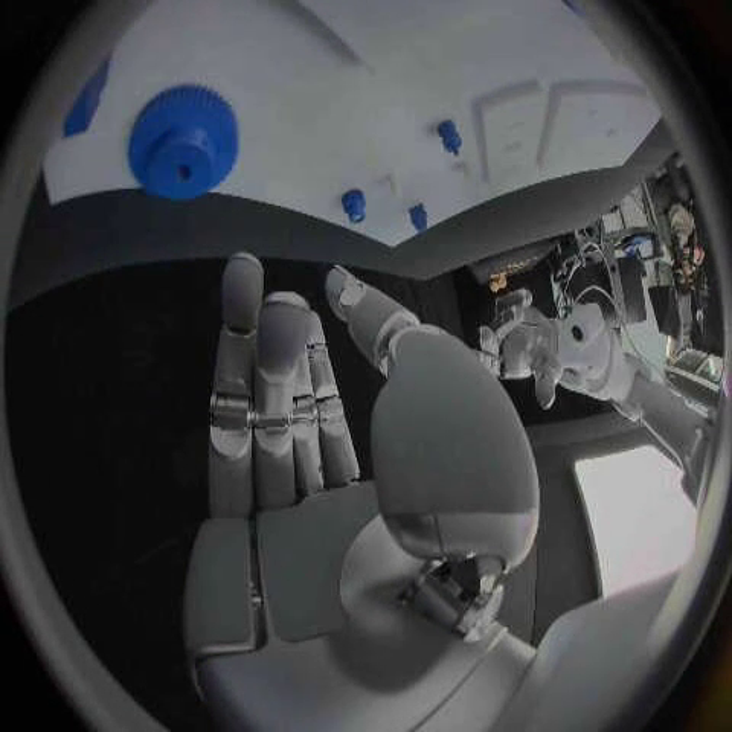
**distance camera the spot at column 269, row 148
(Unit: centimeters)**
9.2 centimeters

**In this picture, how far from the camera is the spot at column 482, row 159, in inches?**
5.4 inches

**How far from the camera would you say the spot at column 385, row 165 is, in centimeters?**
13.8 centimeters

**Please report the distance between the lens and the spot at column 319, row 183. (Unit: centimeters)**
14.0 centimeters

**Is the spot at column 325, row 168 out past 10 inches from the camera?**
No

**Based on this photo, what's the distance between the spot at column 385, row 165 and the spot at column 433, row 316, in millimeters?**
1519 millimeters

